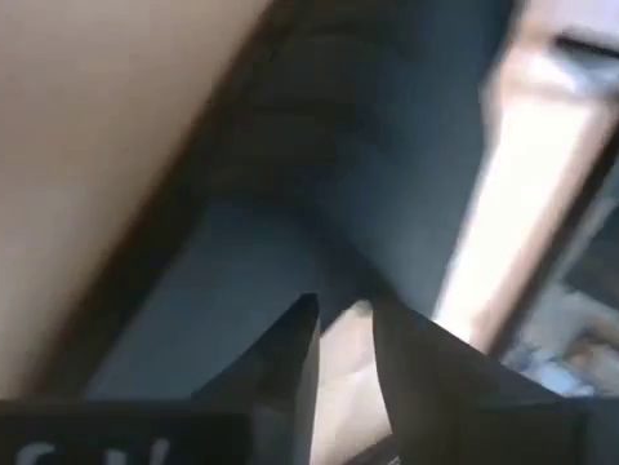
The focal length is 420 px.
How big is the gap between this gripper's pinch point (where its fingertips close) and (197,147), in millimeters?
60

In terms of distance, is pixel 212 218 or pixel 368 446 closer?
pixel 212 218

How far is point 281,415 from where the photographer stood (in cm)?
5.1

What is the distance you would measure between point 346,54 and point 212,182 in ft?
0.160

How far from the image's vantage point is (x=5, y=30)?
0.084 meters

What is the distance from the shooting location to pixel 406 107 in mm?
115

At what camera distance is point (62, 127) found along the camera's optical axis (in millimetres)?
99

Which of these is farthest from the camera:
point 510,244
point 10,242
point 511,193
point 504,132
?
point 510,244

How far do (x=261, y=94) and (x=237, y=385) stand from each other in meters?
0.079

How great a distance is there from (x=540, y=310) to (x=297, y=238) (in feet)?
1.437

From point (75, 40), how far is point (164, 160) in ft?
0.120

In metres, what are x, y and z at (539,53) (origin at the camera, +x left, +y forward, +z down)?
(-0.128, 0.232, -0.100)

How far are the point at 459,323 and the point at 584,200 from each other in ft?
0.588

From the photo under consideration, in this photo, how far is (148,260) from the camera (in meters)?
0.113

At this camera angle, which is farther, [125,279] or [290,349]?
[125,279]

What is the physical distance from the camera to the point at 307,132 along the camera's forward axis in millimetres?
109

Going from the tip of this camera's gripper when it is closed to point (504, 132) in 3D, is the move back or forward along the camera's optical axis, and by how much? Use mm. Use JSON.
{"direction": "forward", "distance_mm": 142}

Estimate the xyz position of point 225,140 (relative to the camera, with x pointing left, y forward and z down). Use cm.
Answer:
(2.3, 11.3, -2.5)

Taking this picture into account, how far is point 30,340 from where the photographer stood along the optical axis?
4.73 inches

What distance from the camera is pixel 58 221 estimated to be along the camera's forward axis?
109mm

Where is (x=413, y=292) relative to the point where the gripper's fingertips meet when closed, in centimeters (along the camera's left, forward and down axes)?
(-2.0, 1.6, -0.1)

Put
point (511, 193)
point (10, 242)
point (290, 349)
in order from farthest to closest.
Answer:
point (511, 193)
point (10, 242)
point (290, 349)

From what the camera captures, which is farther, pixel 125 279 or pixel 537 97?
pixel 537 97

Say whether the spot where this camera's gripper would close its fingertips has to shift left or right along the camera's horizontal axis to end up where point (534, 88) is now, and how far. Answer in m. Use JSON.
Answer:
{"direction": "right", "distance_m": 0.124}

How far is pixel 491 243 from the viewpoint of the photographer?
328 millimetres

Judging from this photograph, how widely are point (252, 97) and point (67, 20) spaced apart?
0.147 ft

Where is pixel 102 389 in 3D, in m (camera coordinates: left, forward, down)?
(0.055, 0.111, 0.042)
